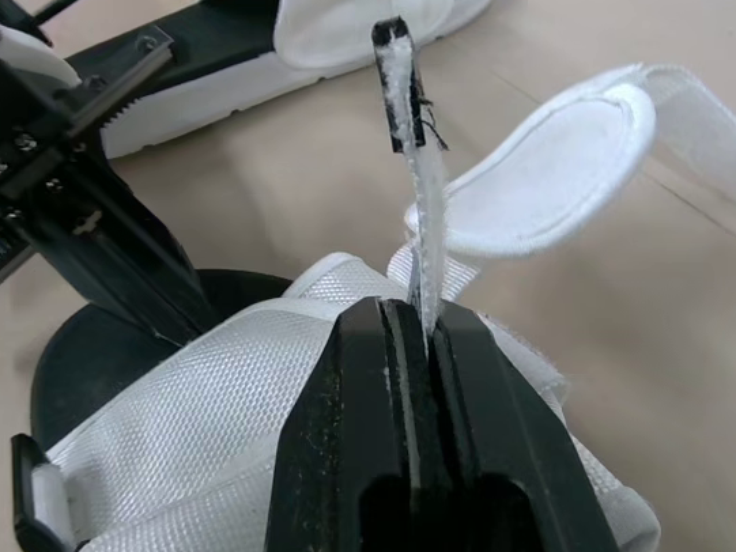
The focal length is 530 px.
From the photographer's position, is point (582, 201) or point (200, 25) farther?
point (200, 25)

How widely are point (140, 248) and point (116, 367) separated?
3.9 centimetres

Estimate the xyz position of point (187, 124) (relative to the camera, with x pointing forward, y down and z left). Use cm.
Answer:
(24.3, -7.1, 8.5)

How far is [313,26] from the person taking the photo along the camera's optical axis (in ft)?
0.823

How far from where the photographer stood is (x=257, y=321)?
0.128 m

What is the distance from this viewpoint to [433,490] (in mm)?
58

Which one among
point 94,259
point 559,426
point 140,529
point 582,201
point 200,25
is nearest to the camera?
point 559,426

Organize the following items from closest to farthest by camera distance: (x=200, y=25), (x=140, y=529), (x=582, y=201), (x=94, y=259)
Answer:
1. (x=140, y=529)
2. (x=582, y=201)
3. (x=94, y=259)
4. (x=200, y=25)

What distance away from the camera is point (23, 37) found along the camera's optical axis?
0.491 feet

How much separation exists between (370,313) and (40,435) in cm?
12.8

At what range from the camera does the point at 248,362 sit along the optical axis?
0.383ft

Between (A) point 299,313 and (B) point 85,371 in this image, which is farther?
(B) point 85,371

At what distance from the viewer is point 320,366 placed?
7.3 centimetres

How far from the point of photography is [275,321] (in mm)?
128

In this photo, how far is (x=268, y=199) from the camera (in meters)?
0.222

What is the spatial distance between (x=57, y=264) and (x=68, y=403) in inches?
1.65

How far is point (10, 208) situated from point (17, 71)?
0.124 ft

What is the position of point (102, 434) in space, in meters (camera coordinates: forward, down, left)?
(0.118, 0.036, 0.060)

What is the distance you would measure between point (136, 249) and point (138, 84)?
50 millimetres

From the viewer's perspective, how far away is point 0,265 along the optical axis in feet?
0.499

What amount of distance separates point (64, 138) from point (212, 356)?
3.10 inches

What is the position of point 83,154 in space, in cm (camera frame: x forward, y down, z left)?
(15.0, -3.5, 8.3)

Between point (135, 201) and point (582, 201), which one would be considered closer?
point (582, 201)
